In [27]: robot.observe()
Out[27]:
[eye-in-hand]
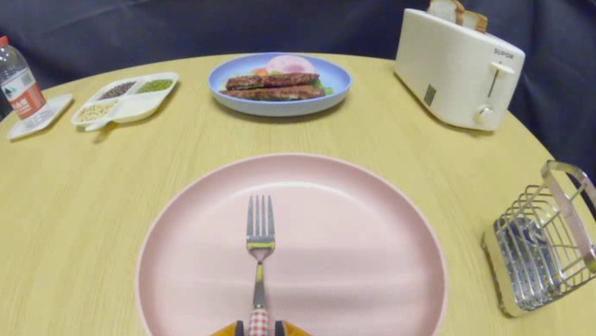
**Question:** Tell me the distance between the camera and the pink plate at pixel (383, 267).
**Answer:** It's roughly 0.18 metres from the lens.

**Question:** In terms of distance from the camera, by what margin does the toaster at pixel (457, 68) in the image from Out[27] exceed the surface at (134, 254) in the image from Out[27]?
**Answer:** Roughly 0.11 metres farther from the camera.

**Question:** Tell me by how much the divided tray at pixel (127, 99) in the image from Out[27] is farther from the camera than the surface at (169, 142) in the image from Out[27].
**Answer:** Roughly 0.06 metres.

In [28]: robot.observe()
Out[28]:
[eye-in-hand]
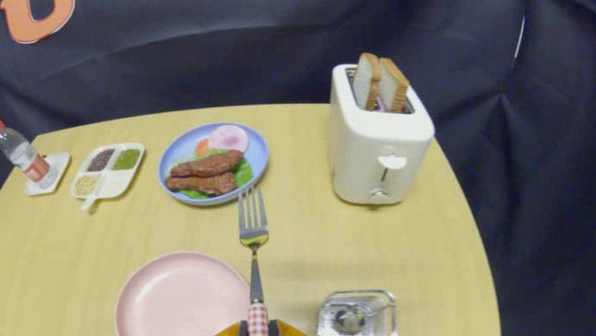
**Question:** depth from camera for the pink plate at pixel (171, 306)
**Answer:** Approximately 0.30 metres.

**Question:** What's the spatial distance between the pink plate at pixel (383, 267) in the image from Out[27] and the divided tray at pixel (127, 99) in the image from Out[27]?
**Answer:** I'd say 0.41 metres.

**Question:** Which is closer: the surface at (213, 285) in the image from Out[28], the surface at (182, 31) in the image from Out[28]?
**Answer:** The surface at (213, 285) in the image from Out[28] is closer to the camera.

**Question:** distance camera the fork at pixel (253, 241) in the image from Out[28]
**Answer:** I'd say 0.18 metres.

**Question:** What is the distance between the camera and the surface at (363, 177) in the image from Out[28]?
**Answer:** About 0.38 metres.

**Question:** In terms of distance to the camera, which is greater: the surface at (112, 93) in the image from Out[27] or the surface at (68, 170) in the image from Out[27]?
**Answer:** The farther one is the surface at (112, 93) in the image from Out[27].

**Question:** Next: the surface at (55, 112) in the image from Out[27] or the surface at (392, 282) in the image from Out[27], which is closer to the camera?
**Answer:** The surface at (392, 282) in the image from Out[27] is nearer the lens.

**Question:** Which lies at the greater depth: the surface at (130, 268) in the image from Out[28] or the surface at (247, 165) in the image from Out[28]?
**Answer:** The surface at (247, 165) in the image from Out[28] is the more distant one.

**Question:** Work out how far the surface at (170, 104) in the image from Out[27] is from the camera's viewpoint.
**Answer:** Approximately 0.37 metres.

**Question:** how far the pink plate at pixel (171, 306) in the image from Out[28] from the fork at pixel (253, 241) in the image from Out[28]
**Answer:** I'd say 0.24 metres.

